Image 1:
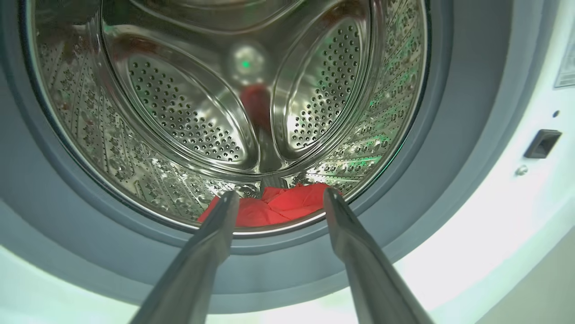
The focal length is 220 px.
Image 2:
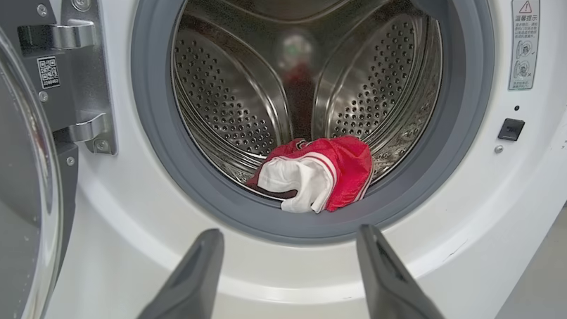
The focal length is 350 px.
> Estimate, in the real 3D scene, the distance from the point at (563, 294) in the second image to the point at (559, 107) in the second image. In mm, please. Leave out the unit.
746
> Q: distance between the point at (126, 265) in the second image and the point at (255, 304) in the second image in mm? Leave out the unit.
151
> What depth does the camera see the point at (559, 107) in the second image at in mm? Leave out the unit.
320
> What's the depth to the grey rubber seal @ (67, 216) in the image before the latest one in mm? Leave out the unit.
144
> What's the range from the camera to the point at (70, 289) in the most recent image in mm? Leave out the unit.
381
